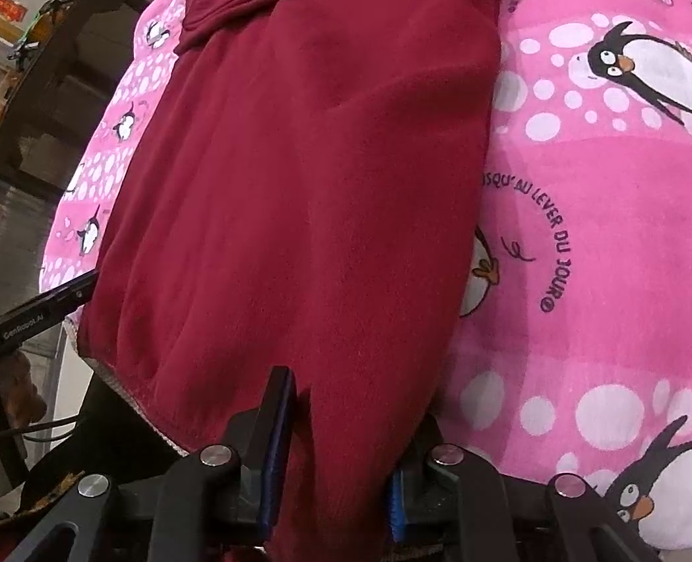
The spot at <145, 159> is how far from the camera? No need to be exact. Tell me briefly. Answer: The spot at <145, 159> sits about 12 inches away.
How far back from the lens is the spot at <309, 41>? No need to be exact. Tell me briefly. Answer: 8 inches or so.
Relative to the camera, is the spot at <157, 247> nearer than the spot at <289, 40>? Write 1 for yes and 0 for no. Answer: 0
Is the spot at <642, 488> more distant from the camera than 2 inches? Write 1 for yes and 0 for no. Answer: 1
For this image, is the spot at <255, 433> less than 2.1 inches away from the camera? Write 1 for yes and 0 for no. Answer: 0
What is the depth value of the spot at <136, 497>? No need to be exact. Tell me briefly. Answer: I'd say 3 inches.
